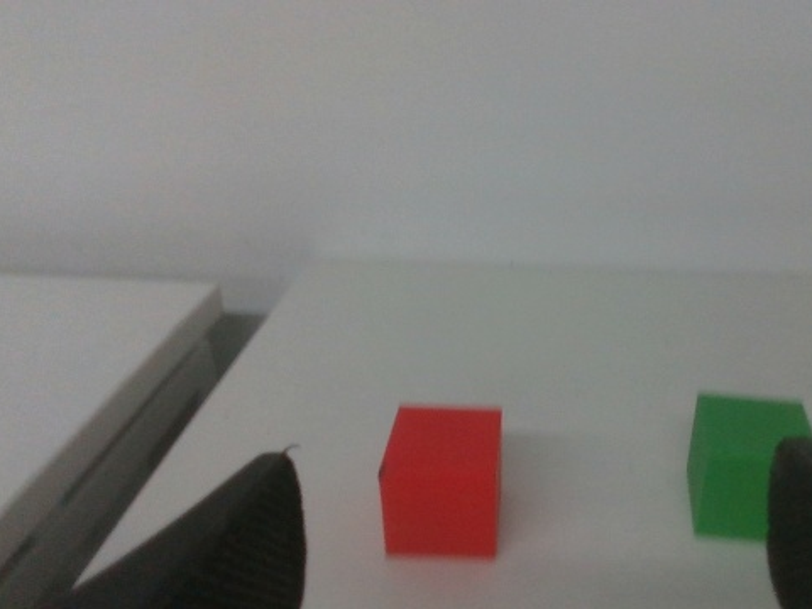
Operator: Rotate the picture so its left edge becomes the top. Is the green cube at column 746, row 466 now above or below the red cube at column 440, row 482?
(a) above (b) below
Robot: b
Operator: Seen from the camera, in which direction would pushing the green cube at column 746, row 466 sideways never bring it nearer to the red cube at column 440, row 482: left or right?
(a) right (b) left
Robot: a
